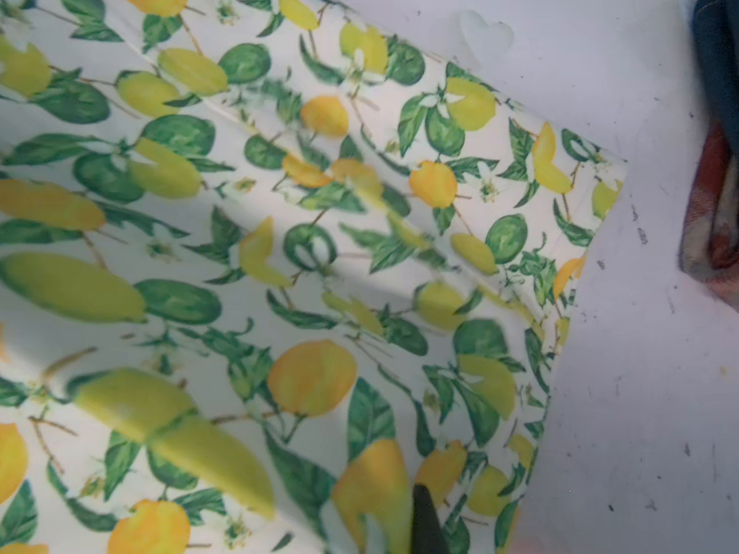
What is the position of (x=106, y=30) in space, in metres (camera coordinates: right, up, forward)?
(-0.115, 0.102, 0.183)

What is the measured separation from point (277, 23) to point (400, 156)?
86 millimetres

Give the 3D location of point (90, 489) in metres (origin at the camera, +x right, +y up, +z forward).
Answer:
(-0.092, -0.066, 0.135)

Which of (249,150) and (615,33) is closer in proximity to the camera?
(249,150)

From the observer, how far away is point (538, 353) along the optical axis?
16.9 cm

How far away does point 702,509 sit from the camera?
0.165 meters

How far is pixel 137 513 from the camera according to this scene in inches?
5.27

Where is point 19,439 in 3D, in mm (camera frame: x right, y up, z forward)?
(-115, -50, 137)

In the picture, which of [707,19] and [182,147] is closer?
[182,147]

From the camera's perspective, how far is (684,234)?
20.1 centimetres

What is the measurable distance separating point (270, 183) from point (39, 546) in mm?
140

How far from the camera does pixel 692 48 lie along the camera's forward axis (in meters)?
0.242

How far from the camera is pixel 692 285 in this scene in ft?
0.641

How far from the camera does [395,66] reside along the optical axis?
18.1 centimetres

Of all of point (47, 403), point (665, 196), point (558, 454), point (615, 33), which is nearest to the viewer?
point (47, 403)

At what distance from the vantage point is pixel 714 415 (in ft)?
0.582

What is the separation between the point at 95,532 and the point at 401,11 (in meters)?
0.256

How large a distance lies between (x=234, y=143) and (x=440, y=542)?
0.535ft

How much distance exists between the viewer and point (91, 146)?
0.535 ft

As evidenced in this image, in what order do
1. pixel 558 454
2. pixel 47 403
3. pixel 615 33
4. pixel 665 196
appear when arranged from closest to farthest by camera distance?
1. pixel 47 403
2. pixel 558 454
3. pixel 665 196
4. pixel 615 33

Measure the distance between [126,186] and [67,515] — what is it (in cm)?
10.8

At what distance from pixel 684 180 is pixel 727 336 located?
86mm

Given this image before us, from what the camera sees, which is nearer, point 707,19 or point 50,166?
point 50,166
